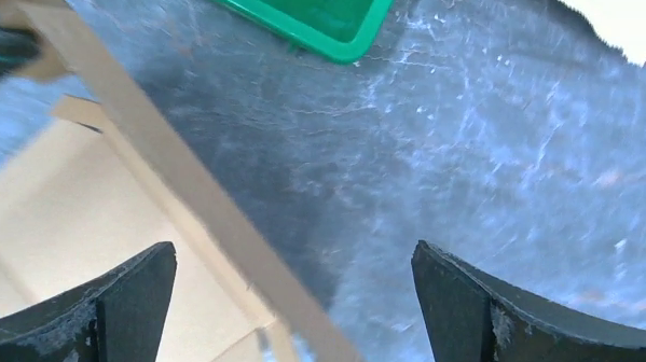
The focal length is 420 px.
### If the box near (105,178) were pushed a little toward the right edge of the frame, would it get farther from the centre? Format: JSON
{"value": "no"}

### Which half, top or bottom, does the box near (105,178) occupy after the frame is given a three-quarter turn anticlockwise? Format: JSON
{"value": "top"}

